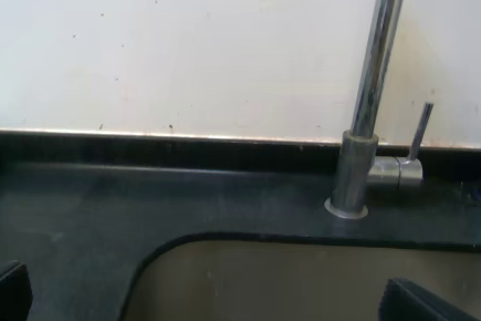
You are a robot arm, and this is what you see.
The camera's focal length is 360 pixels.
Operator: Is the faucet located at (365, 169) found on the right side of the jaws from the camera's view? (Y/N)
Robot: Y
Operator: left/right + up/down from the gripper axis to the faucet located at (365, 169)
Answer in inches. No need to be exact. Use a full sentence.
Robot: Aligning the claw with the faucet located at (365, 169) in the gripper frame takes 7 in right and 5 in down.
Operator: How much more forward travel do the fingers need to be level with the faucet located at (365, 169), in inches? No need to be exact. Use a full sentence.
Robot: Depth-wise, along the approach, the faucet located at (365, 169) lies in front of the fingers by 11 in.
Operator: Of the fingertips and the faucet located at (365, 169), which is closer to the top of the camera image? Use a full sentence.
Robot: The faucet located at (365, 169) is closer to the top edge than the fingertips.
